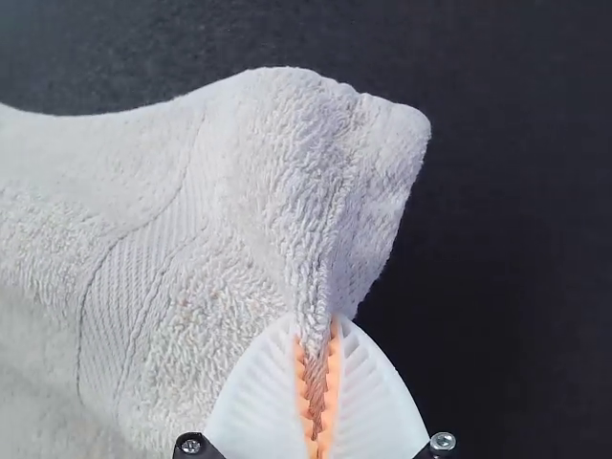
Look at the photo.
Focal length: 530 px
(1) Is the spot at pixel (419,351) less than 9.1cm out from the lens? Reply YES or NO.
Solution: NO
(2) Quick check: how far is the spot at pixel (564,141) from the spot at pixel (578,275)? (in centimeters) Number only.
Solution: 6
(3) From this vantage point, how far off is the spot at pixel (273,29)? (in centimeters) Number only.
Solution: 26
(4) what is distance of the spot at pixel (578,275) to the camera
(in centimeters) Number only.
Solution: 18
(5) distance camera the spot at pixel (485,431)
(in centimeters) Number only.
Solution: 17
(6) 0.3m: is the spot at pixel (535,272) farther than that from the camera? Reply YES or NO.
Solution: NO
